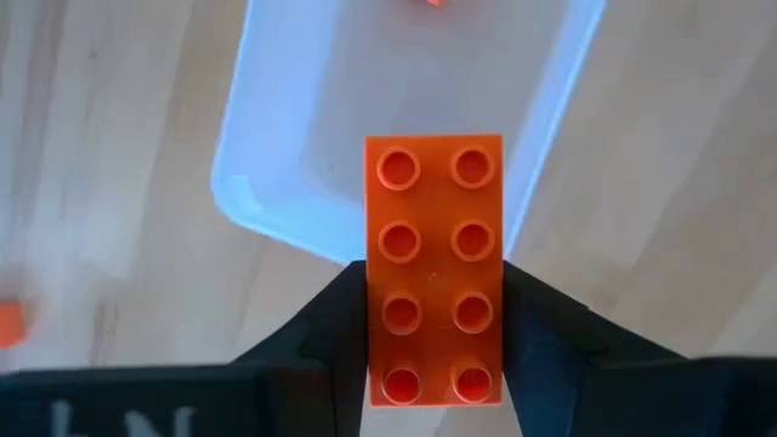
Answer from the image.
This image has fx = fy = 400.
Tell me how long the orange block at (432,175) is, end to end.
2.4 inches

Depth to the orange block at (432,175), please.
3.5 inches

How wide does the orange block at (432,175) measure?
1.2 inches

